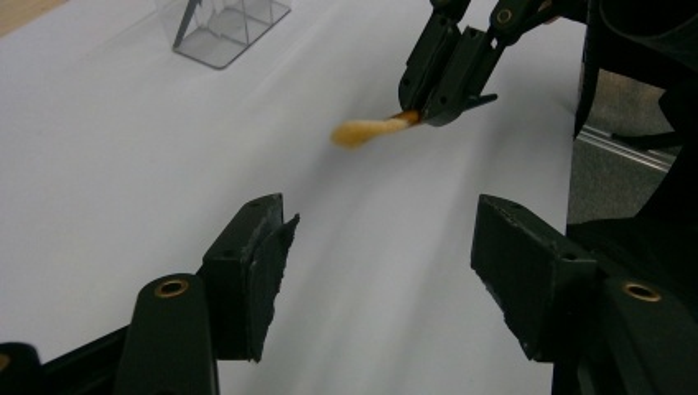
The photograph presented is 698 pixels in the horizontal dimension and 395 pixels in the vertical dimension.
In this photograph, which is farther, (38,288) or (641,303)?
(38,288)

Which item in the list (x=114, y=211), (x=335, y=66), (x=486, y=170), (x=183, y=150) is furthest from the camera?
(x=335, y=66)

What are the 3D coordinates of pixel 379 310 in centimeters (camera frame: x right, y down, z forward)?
(1.9, 7.0, 22.2)

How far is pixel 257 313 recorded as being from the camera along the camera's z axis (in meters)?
0.076

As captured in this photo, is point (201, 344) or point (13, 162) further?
point (13, 162)

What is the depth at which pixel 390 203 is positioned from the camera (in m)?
0.265

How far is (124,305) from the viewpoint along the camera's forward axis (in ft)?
0.681

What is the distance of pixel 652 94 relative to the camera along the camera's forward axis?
147.5 centimetres

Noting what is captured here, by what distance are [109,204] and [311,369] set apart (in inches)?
6.83

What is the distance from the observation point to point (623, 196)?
3.802 ft

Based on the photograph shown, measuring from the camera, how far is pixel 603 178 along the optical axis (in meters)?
1.191

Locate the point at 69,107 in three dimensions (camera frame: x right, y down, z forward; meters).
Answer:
(-0.223, -0.072, 0.282)

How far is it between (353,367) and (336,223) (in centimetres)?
9.3

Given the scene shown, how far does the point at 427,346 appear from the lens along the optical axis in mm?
213

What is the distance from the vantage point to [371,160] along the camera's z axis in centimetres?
28.4

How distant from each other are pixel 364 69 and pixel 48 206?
0.895ft

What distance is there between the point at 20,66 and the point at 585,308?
1.379 ft
